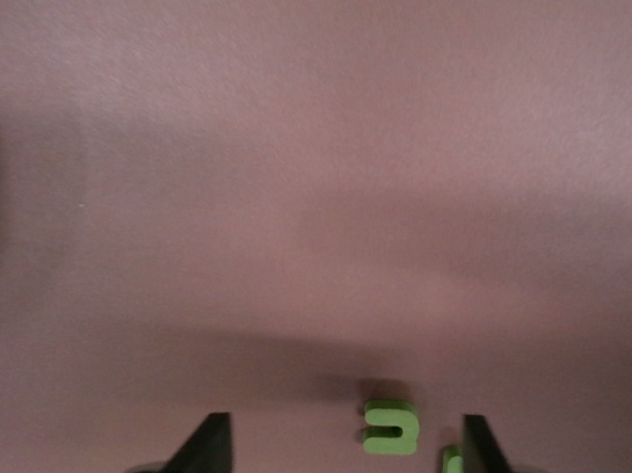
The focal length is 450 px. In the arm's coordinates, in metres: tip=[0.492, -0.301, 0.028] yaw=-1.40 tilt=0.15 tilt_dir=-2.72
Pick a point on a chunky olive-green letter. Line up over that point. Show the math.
Chunky olive-green letter: pixel (390, 426)
Going straight down, the gripper lands at: (348, 395)
Gap right in the image ≈ 0.018 m
Gap up in the image ≈ -0.016 m
Image right, in the arm's axes = (cos(yaw), sin(yaw)) = (cos(-1.40), sin(-1.40)) = (0.170, -0.985)
Image up, in the arm's axes = (-sin(yaw), cos(yaw)) = (0.985, 0.170)
Move = gap right × image right + gap up × image up = 0.018 × (0.170, -0.985) + (-0.016) × (0.985, 0.170) = (-0.013, -0.020) m
New position = tip + move = (0.492, -0.301) + (-0.013, -0.020) = (0.479, -0.321) m
Length of the move = √((-0.013)² + (-0.020)²) = 0.024 m
Lined up before the move (within 0.02 m)? 0.024 ≥ 0.02, so no
